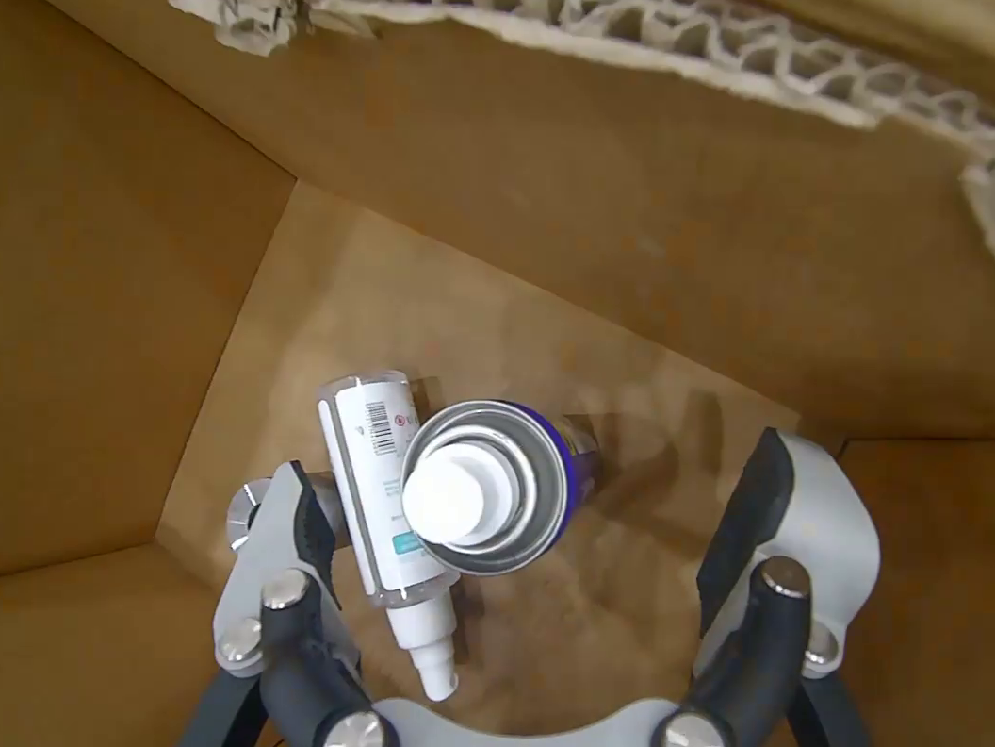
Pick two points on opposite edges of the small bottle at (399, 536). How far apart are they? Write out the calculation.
True span ~ 14.0 cm
Opposite edges: (358, 376), (441, 698)
Span in pixels = sqrt((441 - 358)**2 + (698 - 376)**2) = 333 px
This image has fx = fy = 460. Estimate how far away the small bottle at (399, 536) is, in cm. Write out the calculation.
Distance from the camera = focal length * true span / span in pixels = 460 * 14.0 / 333 = 19.3 cm
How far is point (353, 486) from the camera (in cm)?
18.5
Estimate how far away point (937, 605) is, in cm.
10.6
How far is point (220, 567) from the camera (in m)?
0.246
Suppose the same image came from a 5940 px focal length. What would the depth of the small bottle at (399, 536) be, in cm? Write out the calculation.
Distance from the camera = focal length * true span / span in pixels = 5940 * 14.0 / 333 = 249.7 cm
